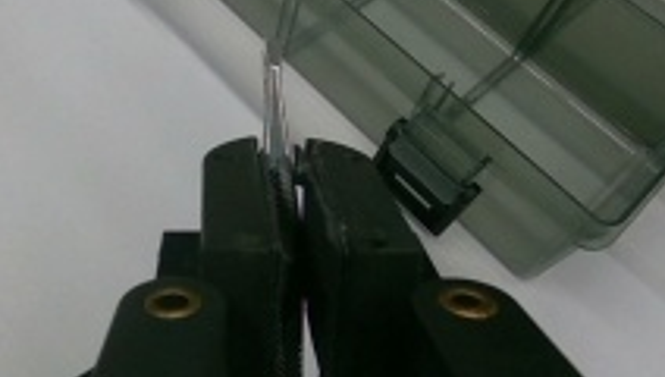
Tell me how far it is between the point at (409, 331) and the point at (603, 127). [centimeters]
The point at (409, 331) and the point at (603, 127) are 16.9 centimeters apart.
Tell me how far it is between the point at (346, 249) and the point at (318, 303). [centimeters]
The point at (346, 249) and the point at (318, 303) are 1.3 centimeters apart.
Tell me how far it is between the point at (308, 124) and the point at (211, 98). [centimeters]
The point at (308, 124) and the point at (211, 98) are 3.0 centimeters apart.
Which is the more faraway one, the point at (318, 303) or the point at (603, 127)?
Out of the point at (318, 303) and the point at (603, 127), the one further from the camera is the point at (603, 127).
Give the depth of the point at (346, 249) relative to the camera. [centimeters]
The point at (346, 249) lies at roughly 7.5 centimeters from the camera.
